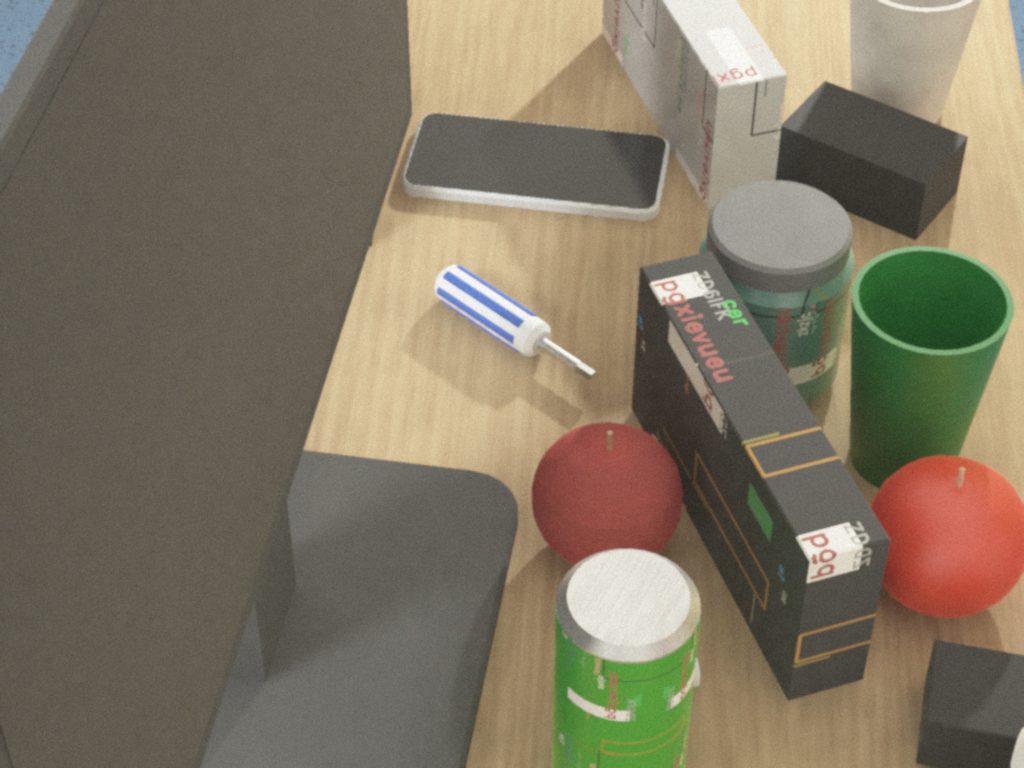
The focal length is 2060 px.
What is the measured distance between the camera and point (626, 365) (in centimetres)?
102.9

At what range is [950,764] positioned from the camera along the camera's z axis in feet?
2.801

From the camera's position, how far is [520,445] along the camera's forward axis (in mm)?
989

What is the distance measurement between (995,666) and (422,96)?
0.502 meters

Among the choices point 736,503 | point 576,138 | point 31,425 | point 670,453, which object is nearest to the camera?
point 31,425

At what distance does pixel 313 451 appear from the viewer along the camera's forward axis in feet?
3.192

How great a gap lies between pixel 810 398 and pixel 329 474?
23.6 centimetres

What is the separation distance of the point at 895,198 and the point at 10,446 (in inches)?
26.47

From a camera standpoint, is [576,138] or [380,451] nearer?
[380,451]

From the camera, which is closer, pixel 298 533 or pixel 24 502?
pixel 24 502

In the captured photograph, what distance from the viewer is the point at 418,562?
0.924 metres

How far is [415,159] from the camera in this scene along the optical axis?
113.2cm

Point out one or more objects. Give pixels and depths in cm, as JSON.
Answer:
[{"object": "phone", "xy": [537, 166], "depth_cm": 112.7}, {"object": "box", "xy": [703, 86], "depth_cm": 107.7}]

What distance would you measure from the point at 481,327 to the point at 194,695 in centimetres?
36.5

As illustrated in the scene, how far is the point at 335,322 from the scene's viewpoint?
88.5 centimetres

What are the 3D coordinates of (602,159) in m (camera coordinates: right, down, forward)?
(0.050, -0.123, 1.132)

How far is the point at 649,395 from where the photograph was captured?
973 mm

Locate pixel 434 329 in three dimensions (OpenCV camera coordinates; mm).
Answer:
(-39, -28, 1047)
